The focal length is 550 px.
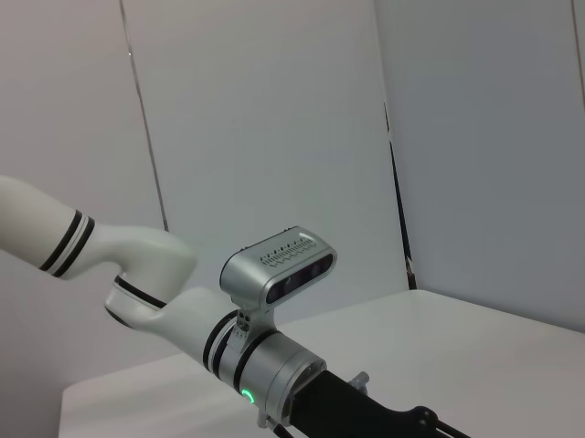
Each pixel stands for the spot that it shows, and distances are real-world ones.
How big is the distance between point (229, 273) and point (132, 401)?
367 mm

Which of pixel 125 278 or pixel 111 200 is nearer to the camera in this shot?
pixel 125 278

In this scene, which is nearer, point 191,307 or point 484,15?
point 191,307

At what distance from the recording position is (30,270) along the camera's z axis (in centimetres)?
76.7

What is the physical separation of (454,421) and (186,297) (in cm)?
27.1

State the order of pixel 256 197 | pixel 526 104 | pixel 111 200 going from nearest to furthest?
pixel 526 104, pixel 111 200, pixel 256 197

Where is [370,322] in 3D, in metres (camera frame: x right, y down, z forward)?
(0.110, 0.157, 0.849)

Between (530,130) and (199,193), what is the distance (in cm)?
47.4

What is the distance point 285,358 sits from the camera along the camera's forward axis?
0.42 metres

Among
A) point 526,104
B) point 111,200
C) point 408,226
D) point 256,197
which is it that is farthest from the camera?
point 408,226

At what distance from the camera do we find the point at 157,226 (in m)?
0.83

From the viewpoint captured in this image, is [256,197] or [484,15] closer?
[484,15]

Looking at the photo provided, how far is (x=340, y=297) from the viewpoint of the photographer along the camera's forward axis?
0.95 m

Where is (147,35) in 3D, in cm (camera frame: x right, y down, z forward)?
(-21.8, -26.8, 80.7)

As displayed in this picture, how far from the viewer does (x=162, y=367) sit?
2.602ft

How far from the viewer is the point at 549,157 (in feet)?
2.22

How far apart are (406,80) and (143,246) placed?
0.57 meters

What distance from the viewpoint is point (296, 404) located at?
1.328ft

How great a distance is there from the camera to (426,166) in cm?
91.2

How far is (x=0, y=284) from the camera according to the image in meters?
0.75

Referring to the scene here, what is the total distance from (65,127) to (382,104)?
510 millimetres

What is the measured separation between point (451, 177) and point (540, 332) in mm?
269

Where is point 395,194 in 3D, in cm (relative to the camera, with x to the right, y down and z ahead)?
(17.1, -4.5, 97.9)
